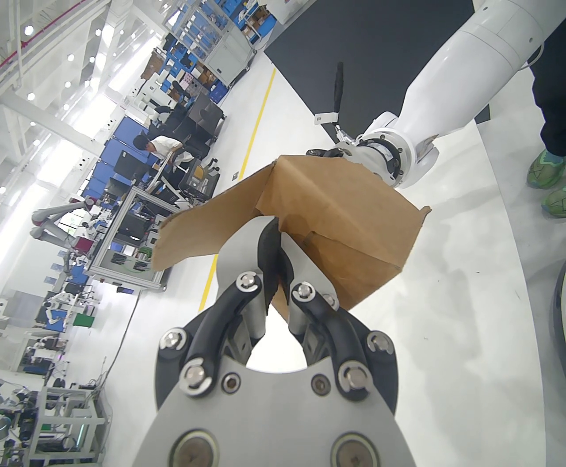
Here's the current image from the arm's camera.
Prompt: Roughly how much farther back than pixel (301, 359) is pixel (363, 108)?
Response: 57.1 centimetres

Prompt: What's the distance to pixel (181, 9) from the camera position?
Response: 441.2 centimetres

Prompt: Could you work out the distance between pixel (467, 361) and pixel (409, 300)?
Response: 11.2 centimetres

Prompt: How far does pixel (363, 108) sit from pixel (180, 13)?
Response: 624.8 centimetres

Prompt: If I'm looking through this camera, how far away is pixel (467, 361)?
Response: 27.2 centimetres

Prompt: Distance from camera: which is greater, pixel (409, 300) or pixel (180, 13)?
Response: pixel (180, 13)

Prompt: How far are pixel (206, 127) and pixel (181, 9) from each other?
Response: 320.6 centimetres

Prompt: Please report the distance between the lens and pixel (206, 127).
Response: 404.7 centimetres

